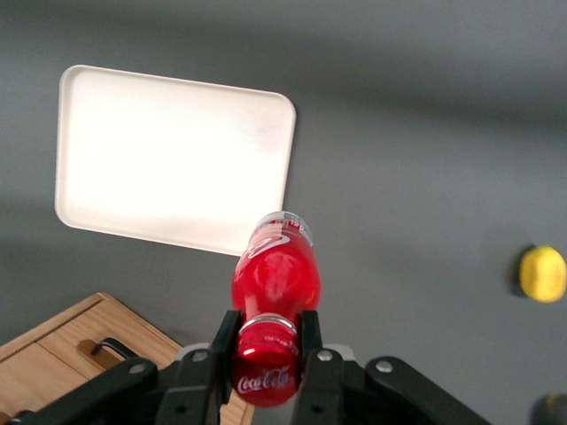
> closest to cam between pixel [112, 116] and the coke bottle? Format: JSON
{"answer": "coke bottle"}
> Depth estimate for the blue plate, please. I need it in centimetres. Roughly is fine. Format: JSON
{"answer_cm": null}
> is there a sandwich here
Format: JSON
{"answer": false}
